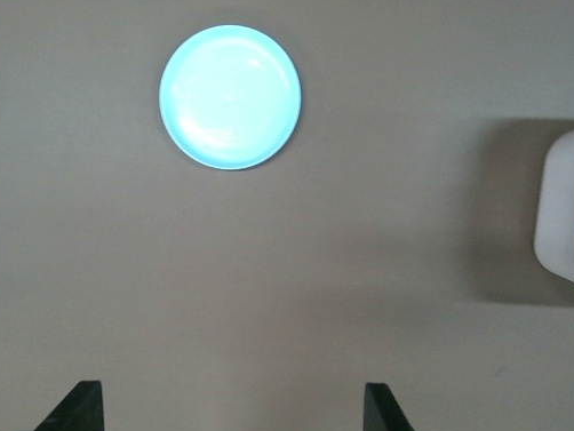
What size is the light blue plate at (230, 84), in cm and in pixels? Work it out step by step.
True size ≈ 18.4 cm
Edge pixels: (229, 25), (229, 168)
Size in pixels = 168 - 25 = 143 px
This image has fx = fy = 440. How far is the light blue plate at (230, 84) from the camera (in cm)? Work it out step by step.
Distance = focal length × true size / size in pixels = 440 × 18.4 / 143 = 56.6 cm
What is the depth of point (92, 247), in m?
0.64
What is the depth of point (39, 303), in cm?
64.9
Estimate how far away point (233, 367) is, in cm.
65.4
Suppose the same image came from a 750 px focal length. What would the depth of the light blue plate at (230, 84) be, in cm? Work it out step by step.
Distance = focal length × true size / size in pixels = 750 × 18.4 / 143 = 96.5 cm
